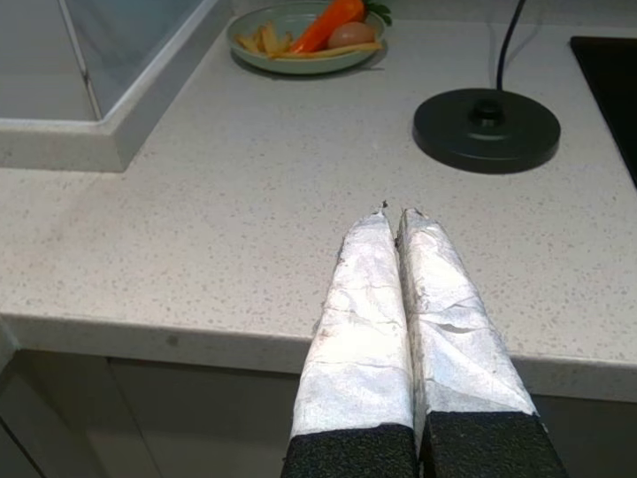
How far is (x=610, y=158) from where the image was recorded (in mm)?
538

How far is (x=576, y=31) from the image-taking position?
766mm

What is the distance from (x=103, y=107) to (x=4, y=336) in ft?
0.71

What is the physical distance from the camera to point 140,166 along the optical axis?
55.2 cm

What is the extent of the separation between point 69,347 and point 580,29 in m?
0.73

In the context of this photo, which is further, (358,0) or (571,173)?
(358,0)

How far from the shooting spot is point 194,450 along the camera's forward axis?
0.52 metres

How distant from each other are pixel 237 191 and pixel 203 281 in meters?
0.11

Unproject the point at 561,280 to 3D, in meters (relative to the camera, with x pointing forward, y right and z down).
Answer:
(0.418, 0.178, 0.030)

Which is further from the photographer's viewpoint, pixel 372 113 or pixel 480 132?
pixel 372 113

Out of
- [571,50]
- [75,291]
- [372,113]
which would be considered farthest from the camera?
[571,50]

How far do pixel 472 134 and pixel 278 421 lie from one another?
1.043ft

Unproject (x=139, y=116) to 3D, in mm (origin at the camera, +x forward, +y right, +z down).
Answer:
(573, -173, -118)

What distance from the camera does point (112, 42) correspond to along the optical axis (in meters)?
0.54

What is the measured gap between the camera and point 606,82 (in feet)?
2.12

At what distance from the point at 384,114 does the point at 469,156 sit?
0.12m

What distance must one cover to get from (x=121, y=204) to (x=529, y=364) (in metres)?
0.35

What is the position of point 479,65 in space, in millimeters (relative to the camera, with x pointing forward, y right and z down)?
(702, 196, -211)

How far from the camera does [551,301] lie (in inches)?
15.85

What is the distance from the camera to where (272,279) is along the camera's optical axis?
0.43m

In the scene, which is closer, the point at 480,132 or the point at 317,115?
the point at 480,132

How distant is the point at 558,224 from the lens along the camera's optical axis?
466 mm

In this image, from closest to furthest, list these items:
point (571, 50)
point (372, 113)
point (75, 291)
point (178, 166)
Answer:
point (75, 291), point (178, 166), point (372, 113), point (571, 50)
